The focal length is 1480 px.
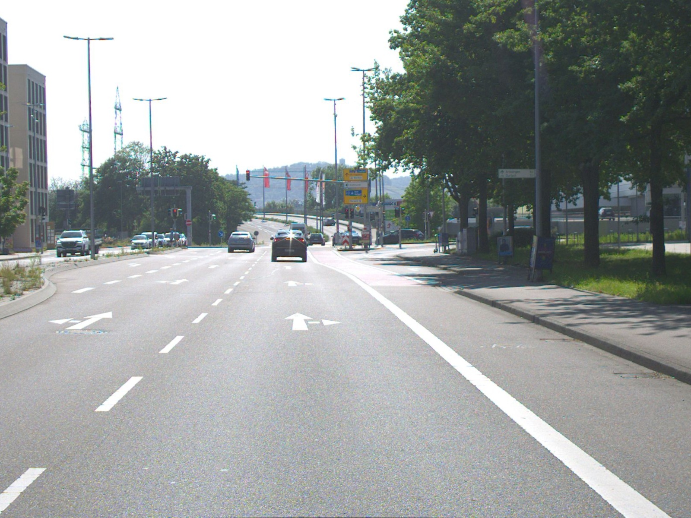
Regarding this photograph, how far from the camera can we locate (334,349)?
19253 mm

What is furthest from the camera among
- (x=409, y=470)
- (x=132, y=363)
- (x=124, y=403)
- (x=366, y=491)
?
(x=132, y=363)

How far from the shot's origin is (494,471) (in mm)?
9662

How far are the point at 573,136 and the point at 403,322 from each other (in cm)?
2229

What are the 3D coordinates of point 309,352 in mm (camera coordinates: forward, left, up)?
(18752, 452, -1177)

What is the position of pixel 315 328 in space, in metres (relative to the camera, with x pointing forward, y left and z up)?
(23.11, 0.47, -1.08)

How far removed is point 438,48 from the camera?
5439cm

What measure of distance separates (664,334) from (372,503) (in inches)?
485

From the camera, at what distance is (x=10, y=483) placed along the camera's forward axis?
29.5 ft

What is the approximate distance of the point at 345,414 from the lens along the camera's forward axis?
12553 mm

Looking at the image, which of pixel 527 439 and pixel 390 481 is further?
pixel 527 439

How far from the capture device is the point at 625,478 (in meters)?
9.34

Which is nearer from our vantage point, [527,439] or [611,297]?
[527,439]

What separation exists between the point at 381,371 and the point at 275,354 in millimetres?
2935

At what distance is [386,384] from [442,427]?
3.27 metres

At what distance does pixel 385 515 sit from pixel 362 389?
20.9ft

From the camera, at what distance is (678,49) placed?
33.9 meters

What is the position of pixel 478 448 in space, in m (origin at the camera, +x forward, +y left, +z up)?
(10.64, -0.96, -1.35)

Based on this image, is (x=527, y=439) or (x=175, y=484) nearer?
(x=175, y=484)

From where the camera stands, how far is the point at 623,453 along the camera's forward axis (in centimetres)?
1032

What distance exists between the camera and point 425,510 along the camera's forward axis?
321 inches

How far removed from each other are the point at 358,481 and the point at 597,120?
3278 cm

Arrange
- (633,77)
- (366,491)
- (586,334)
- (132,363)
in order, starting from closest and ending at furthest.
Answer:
(366,491) < (132,363) < (586,334) < (633,77)
